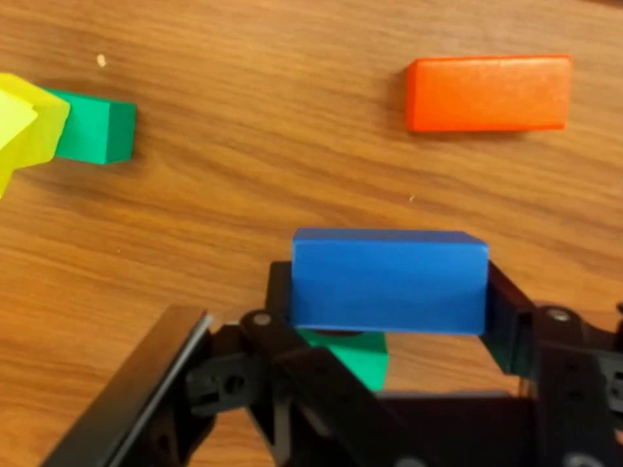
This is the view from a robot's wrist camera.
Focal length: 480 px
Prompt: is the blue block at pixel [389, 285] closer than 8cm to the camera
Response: nope

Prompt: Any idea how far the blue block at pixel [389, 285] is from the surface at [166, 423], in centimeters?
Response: approximately 8.3cm

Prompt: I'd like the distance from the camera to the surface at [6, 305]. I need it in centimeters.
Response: approximately 27.2cm

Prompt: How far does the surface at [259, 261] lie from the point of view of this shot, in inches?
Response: approximately 9.9in

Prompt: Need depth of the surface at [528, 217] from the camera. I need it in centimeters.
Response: approximately 23.6cm

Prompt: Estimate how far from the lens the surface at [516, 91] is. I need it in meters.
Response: approximately 0.194m

